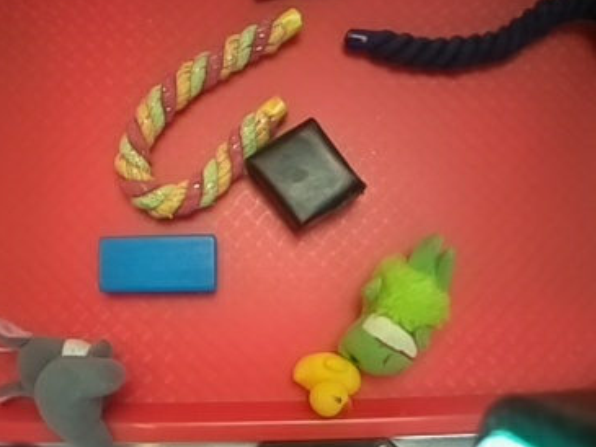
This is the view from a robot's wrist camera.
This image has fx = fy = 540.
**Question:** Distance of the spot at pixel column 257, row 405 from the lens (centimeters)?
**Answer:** 28.8 centimeters.

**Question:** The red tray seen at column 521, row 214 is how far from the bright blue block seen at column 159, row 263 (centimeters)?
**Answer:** 21.1 centimeters.

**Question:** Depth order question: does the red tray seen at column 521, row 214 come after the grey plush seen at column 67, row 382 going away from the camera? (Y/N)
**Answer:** Y.

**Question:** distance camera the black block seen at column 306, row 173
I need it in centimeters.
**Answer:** 30.0 centimeters.

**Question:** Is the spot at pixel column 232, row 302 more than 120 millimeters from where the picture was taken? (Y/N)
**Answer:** Y.

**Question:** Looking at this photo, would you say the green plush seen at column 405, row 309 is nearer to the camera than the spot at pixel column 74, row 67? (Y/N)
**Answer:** Y.

